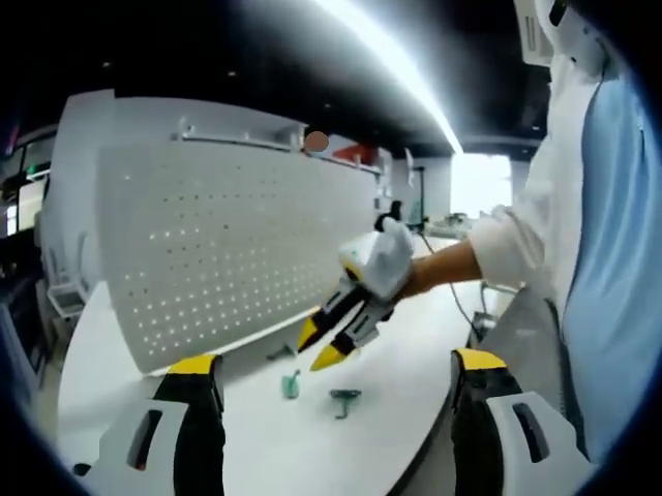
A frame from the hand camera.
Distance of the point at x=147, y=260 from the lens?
9.3 in
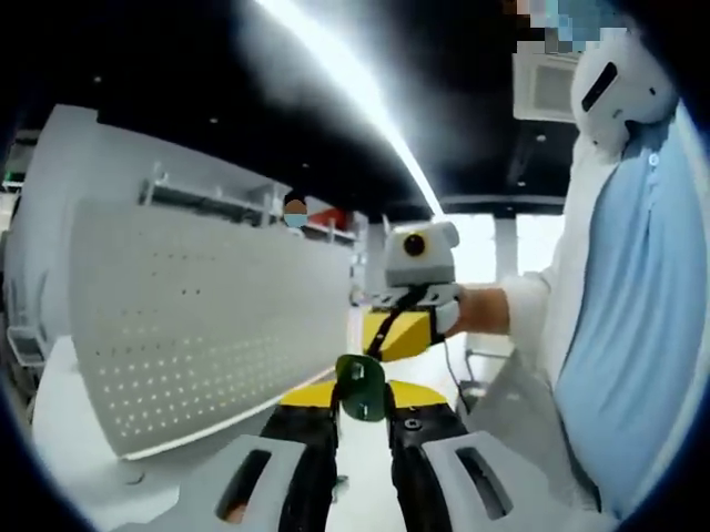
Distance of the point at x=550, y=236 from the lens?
161.8 in
